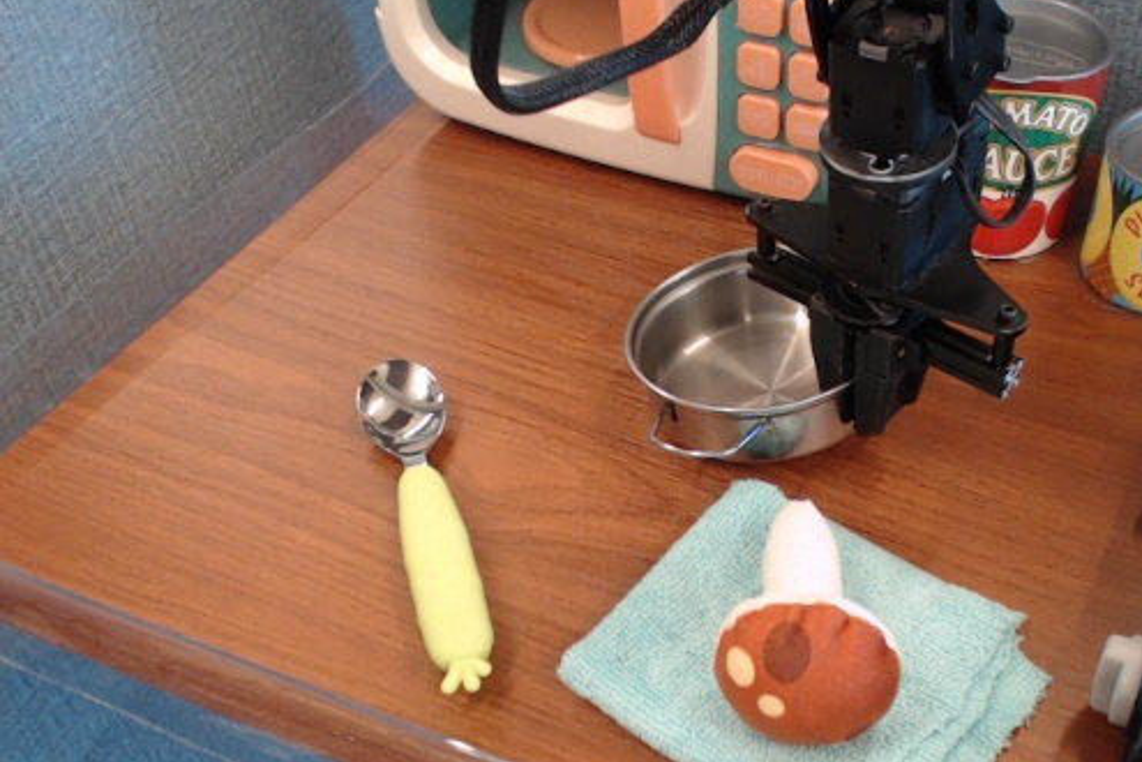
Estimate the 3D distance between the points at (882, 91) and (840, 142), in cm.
2.3
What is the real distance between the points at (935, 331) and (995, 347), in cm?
2.4
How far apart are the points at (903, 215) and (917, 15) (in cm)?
5.6
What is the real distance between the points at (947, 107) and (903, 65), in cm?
2.3
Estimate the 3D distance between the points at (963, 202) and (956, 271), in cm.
2.2
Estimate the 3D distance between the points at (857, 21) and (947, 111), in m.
0.035
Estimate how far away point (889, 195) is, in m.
0.406
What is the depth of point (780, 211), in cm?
45.9
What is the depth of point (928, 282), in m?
0.432
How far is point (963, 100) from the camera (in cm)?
38.8
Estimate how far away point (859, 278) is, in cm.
43.5
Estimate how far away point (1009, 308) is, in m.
0.423
